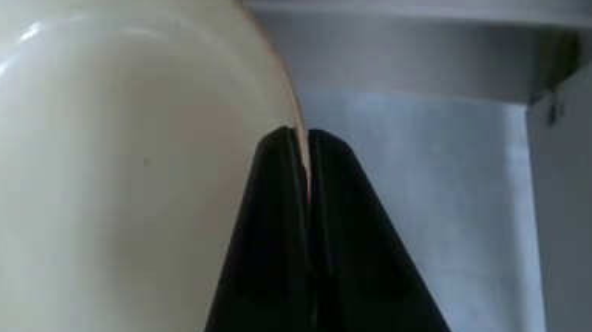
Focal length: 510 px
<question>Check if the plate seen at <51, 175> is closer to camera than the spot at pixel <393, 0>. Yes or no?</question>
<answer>yes</answer>
